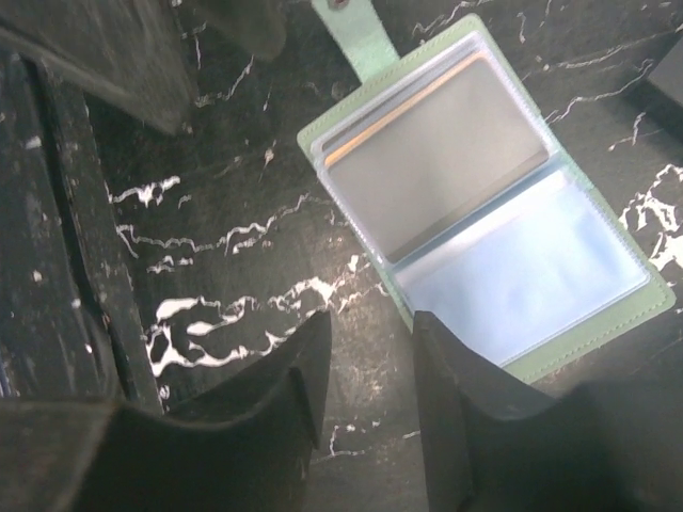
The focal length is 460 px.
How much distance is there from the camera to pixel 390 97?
21.2 centimetres

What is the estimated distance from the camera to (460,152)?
0.662 feet

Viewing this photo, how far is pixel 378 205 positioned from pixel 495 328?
0.076 metres

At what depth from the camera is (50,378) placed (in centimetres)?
28.4

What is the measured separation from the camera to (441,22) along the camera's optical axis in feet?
0.717

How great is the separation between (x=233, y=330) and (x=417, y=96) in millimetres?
151

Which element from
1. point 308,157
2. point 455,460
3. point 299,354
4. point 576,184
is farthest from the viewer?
point 308,157

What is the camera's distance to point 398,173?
0.209 meters

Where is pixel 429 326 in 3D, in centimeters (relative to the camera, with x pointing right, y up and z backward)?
(2.4, -1.9, -12.2)

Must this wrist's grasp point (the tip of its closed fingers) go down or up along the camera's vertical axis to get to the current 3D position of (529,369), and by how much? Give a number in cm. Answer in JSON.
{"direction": "down", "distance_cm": 3.0}

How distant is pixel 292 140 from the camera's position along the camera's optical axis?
0.239 metres

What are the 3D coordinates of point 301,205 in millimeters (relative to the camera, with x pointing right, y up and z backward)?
(-20, 26, -239)

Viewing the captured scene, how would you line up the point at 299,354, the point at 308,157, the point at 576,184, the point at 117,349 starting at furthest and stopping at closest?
the point at 117,349, the point at 308,157, the point at 576,184, the point at 299,354

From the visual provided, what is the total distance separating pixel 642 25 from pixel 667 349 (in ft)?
0.483

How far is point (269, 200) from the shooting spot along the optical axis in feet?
0.798

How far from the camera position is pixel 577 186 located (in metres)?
0.193

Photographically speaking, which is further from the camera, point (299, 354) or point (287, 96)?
point (287, 96)

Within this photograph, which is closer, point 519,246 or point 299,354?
point 299,354

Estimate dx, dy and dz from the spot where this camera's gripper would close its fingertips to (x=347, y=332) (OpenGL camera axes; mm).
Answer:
(-1, -20, -86)

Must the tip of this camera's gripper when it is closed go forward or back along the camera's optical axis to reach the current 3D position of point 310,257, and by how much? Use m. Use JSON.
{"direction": "forward", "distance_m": 0.090}

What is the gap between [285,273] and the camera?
243mm

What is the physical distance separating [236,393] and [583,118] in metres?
0.198

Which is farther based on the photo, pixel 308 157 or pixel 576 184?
pixel 308 157

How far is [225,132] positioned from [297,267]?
8.0 centimetres

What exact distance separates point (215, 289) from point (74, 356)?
10.1 centimetres

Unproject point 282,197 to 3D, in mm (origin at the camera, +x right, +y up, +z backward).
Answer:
(-30, 30, -241)

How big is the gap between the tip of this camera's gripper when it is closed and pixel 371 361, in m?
0.091
